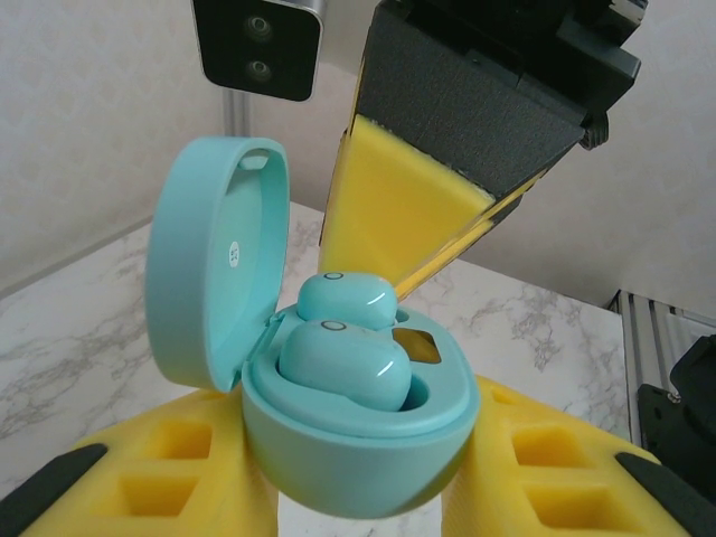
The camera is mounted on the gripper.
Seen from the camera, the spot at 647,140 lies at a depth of 22.8 inches.
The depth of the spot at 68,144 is 22.1 inches.
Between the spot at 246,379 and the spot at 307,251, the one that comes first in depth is the spot at 246,379.
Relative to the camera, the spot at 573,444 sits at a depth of 2.5 inches.
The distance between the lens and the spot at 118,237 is 26.1 inches.
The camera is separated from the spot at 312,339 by 2.6 inches.
